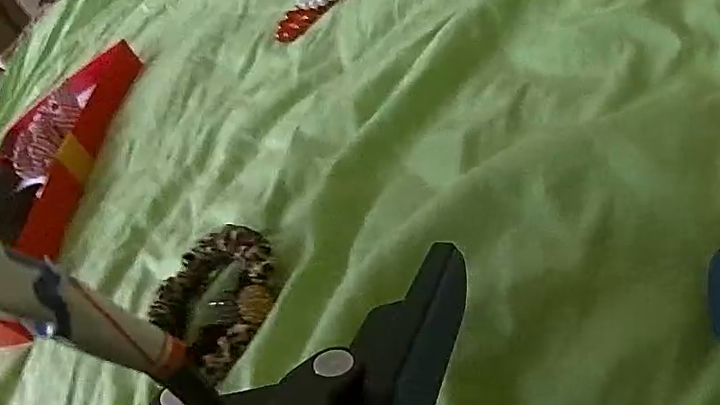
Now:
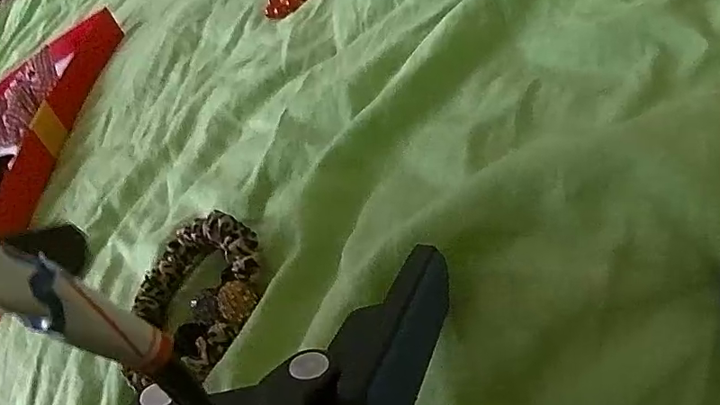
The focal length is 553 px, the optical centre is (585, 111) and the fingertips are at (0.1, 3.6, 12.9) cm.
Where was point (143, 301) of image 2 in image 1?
[156, 308]
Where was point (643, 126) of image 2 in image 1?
[619, 120]
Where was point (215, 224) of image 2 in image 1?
[229, 236]
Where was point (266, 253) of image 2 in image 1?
[281, 258]
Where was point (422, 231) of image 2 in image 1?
[417, 230]
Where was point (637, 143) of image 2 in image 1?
[613, 136]
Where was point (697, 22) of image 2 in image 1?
[672, 21]
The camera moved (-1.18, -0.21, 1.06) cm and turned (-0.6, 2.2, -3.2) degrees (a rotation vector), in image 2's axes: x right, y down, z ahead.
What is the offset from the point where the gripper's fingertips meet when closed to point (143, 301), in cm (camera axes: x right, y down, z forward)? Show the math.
In image 1: (156, 308)
Lens distortion: too large to triangulate
Depth by eye ≈ 13.6 cm
Right of the camera ≈ -15.2 cm
Down from the camera ≈ 6.6 cm
Offset = (right, down, depth) - fingertips = (-15.2, 6.6, 13.6) - (0.1, 3.6, 12.9) = (-15.3, 3.0, 0.7) cm
Is that point where the fingertips would close? no
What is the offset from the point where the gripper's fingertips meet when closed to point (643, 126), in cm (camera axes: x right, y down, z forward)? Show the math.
In image 1: (619, 120)
Lens distortion: small
With the camera's turn undone = (619, 120) rotated by (0.6, -2.2, 3.2) degrees = (597, 115)
Parallax in x = 597 - 643 = -46 px
Pixels from centre = 597 - 585 = 12 px
Depth = (focal length × move right - pixels from centre × move ahead) / parallax = (553 × (-1.18) - 12 × 1.06) / (-46) = (-652.54 - 12.72) / (-46) = -665.26 / (-46) = 14.5 cm
Right of the camera = (x - centre x) × depth / focal length = (643 - 585) × 14.5 / 553 = 1.5 cm
Down from the camera = (y - centre y) × depth / focal length = (126 - 111) × 14.5 / 553 = 0.4 cm
Offset = (right, down, depth) - fingertips = (1.5, 0.4, 14.5) - (0.1, 3.6, 12.9) = (1.4, -3.2, 1.6) cm
Is that point where the fingertips would close? no
